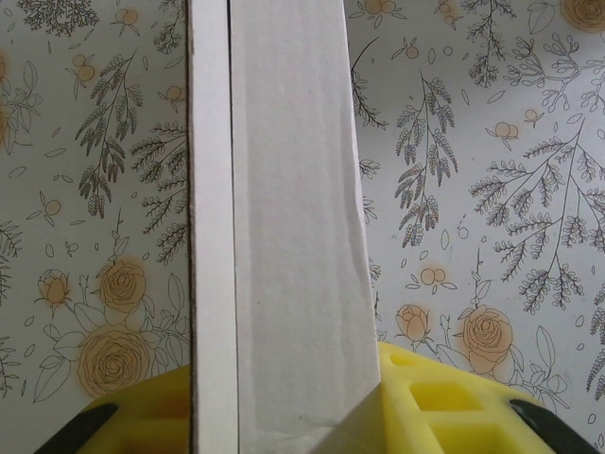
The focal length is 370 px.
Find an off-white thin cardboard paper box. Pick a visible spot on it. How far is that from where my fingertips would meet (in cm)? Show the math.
Where the fingertips would meet: pixel (312, 362), depth ≈ 9.4 cm
Off-white thin cardboard paper box: pixel (307, 358), depth ≈ 6.7 cm
Forward = object depth - fingertip depth = 6.7 - 9.4 = -2.7 cm
Right of the fingertips ≈ -0.1 cm
Down from the fingertips ≈ -1.0 cm
Total distance = sqrt(forward^2 + right^2 + down^2) = sqrt((-2.7)^2 + (-0.1)^2 + (-1.0)^2) = 2.9 cm
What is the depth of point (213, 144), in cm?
6.8
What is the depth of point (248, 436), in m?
0.063
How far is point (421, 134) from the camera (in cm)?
21.9
